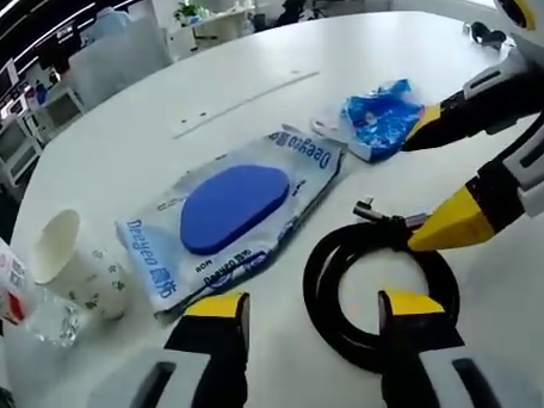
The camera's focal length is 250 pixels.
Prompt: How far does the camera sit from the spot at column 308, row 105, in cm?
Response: 34.3 cm

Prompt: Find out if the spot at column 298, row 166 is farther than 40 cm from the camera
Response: No

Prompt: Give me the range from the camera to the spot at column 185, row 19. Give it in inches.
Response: 96.6 in

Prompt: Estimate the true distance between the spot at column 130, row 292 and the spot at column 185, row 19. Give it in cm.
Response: 344.6 cm

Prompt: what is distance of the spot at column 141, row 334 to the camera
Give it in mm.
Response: 166 mm

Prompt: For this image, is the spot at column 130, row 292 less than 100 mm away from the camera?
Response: No

